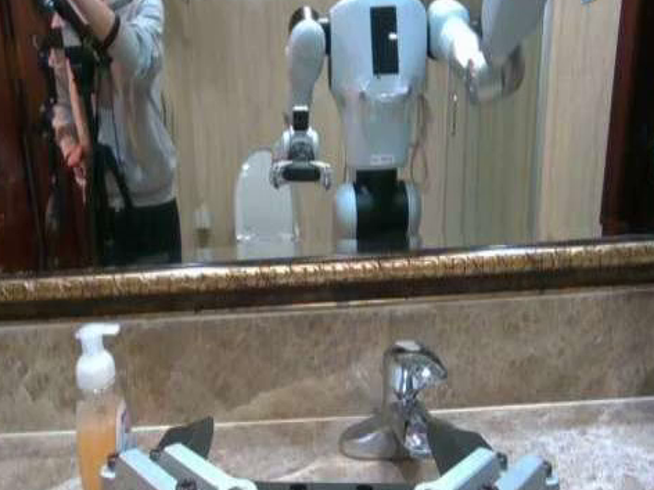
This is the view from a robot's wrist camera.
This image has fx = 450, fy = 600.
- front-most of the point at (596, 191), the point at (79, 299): the point at (79, 299)
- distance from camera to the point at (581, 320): 51 cm
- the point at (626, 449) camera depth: 46 cm
